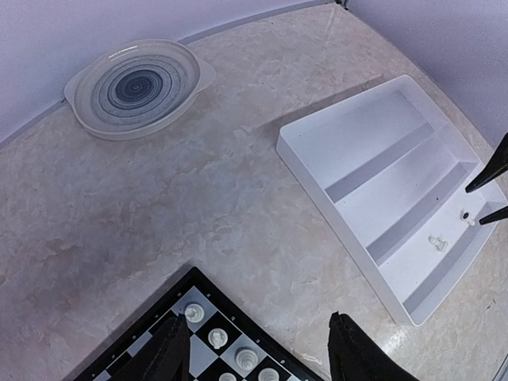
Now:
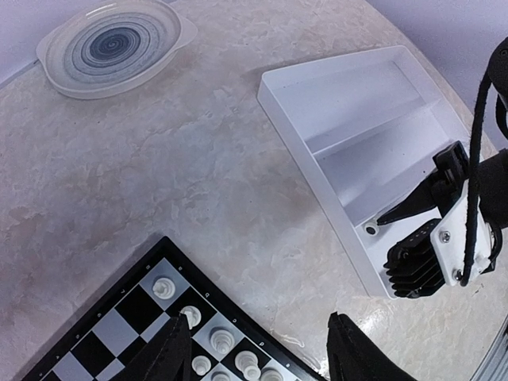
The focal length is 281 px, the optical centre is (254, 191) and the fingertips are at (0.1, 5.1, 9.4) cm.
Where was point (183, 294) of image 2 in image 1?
[211, 317]
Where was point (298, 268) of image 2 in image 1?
[315, 293]
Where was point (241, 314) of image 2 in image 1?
[264, 335]
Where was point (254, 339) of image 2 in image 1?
[275, 357]
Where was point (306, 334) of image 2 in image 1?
[324, 352]
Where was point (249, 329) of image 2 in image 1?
[271, 348]
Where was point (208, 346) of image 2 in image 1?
[234, 364]
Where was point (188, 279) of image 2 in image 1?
[216, 305]
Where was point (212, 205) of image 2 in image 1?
[236, 237]
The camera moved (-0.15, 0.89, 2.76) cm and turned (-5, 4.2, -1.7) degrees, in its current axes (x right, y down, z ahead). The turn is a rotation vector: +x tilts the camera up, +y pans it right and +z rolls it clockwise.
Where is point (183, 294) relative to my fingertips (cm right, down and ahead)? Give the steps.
Match in image 1: (211, 317)
Lens distortion: too large to triangulate
Depth ≈ 21.8 cm
Right of the camera ≈ -5.9 cm
Down from the camera ≈ 8.6 cm
Offset = (right, down, depth) - fingertips = (-5.9, 8.6, 21.8) - (0.1, 5.1, 9.4) = (-6.0, 3.5, 12.4) cm
If I closed now, would that point be between the fingertips? no
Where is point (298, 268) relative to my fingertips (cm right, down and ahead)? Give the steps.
Match in image 1: (315, 293)
Lens distortion: small
With the camera's turn undone = (315, 293) rotated by (5, -4.2, 1.7) degrees = (290, 266)
Disparity in x = 290 - 298 = -8 px, too small to triangulate
Depth ≈ 25.8 cm
Right of the camera ≈ 4.1 cm
Down from the camera ≈ 7.4 cm
Offset = (right, down, depth) - fingertips = (4.1, 7.4, 25.8) - (0.1, 5.1, 9.4) = (4.0, 2.3, 16.4) cm
If I closed now, would that point be between the fingertips? no
